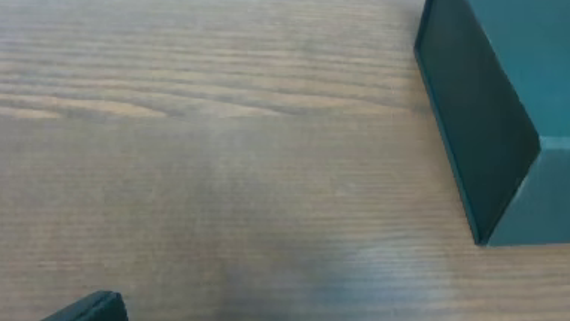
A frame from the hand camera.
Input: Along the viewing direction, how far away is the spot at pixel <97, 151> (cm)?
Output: 29.9 centimetres
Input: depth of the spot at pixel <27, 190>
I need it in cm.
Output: 28.0 centimetres
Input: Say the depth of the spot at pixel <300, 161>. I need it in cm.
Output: 29.7 centimetres
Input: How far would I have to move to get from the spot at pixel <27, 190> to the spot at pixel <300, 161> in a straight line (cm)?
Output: 14.9 centimetres
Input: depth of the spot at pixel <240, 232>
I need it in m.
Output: 0.264 metres
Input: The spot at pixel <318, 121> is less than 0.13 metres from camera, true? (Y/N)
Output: N
